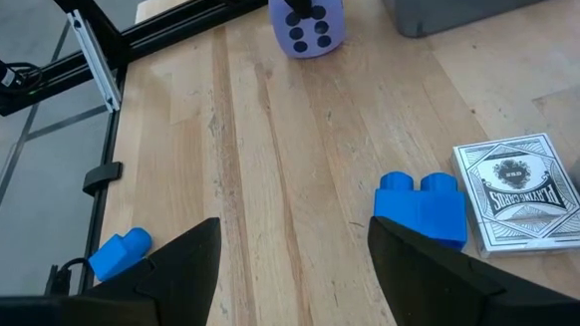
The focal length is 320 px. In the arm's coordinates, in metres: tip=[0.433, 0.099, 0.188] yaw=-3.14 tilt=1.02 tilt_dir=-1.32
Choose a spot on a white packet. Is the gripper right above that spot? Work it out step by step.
White packet: at (514, 190)
Spot straight below the gripper: (365, 324)
Offset right in the picture ≈ 0.125 m
Offset up in the picture ≈ 0.080 m
Picture right, in the arm's axes = (cos(yaw), sin(yaw)) = (cos(-3.14), sin(-3.14)) = (-1.000, -0.002)
Picture up, in the arm's axes = (-sin(yaw), cos(yaw)) = (0.002, -1.000)
Move = offset right × picture right + offset up × picture up = 0.125 × (-1.000, -0.002) + 0.080 × (0.002, -1.000) = (-0.125, -0.080) m
New position = tip + move = (0.433, 0.099) + (-0.125, -0.080) = (0.308, 0.019) m
Length of the move = √((-0.125)² + (-0.080)²) = 0.148 m
Lined up (within 0.02 m)? 0.148 ≥ 0.02, so no
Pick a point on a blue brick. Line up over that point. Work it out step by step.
Blue brick: at (422, 204)
Spot straight below the gripper: (365, 324)
Offset right in the picture ≈ 0.059 m
Offset up in the picture ≈ 0.074 m
Picture right, in the arm's axes = (cos(yaw), sin(yaw)) = (cos(-3.14), sin(-3.14)) = (-1.000, -0.002)
Picture up, in the arm's axes = (-sin(yaw), cos(yaw)) = (0.002, -1.000)
Move = offset right × picture right + offset up × picture up = 0.059 × (-1.000, -0.002) + 0.074 × (0.002, -1.000) = (-0.059, -0.074) m
New position = tip + move = (0.433, 0.099) + (-0.059, -0.074) = (0.374, 0.025) m
Length of the move = √((-0.059)² + (-0.074)²) = 0.095 m
Lined up already (within 0.02 m)? 0.095 ≥ 0.02, so no
